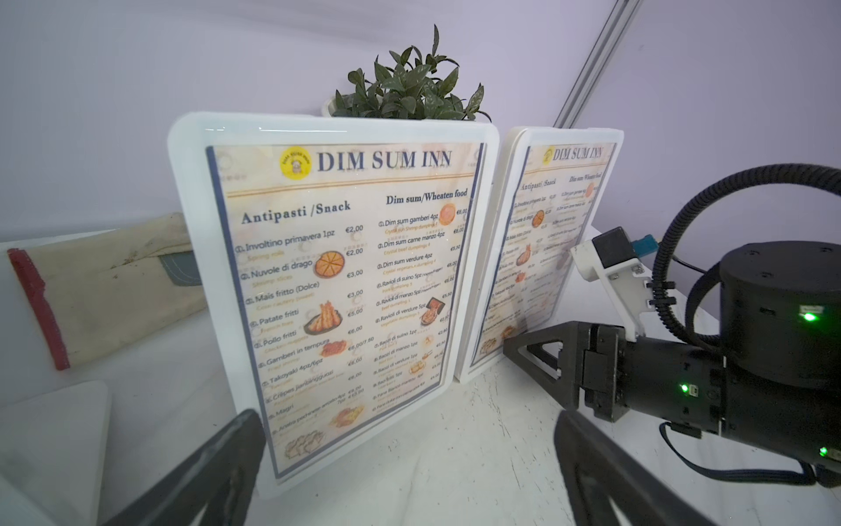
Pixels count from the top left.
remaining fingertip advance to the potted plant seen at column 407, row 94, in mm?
Around 253 mm.
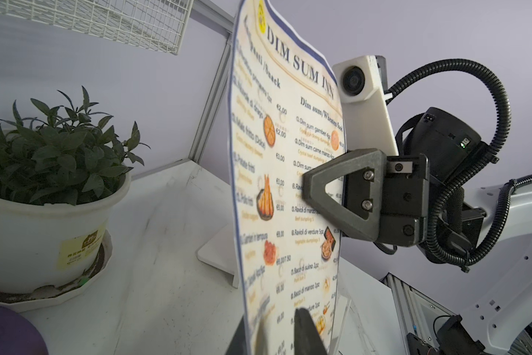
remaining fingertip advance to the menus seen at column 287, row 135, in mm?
Around 74 mm.
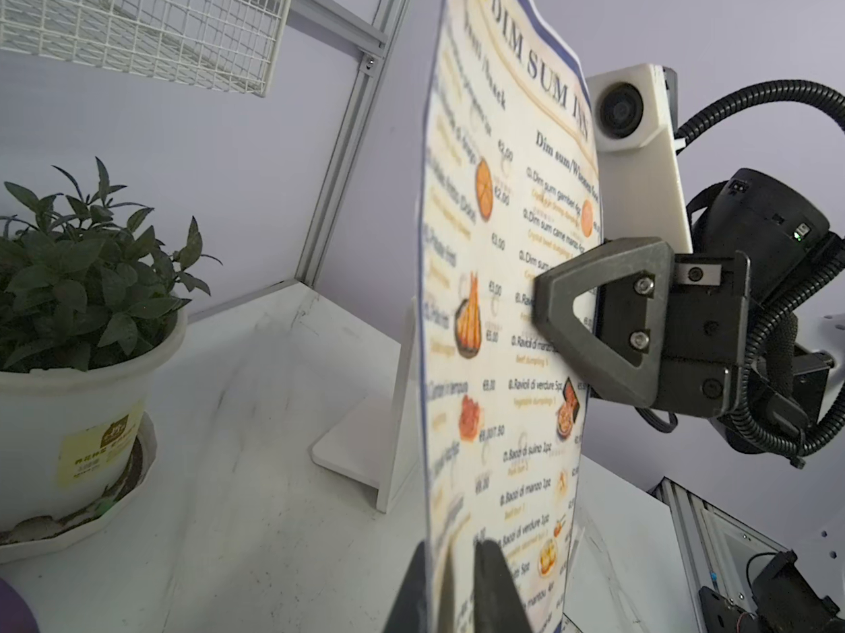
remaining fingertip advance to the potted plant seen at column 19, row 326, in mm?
Around 176 mm.
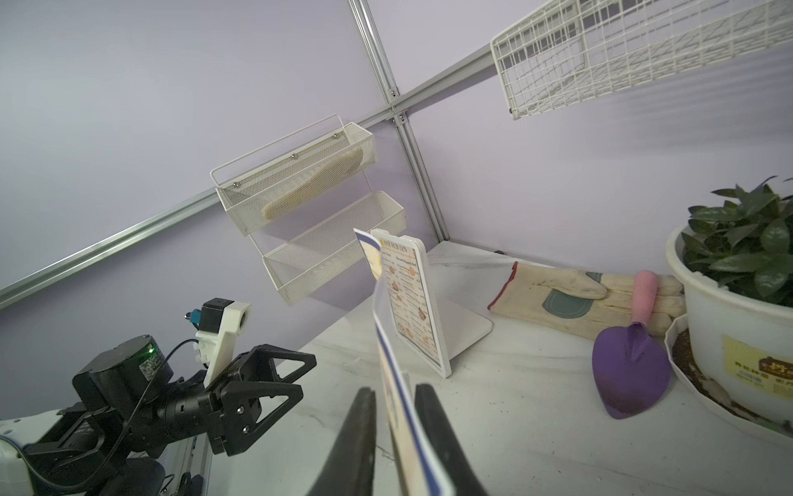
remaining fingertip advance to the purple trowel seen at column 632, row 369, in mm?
Around 164 mm.
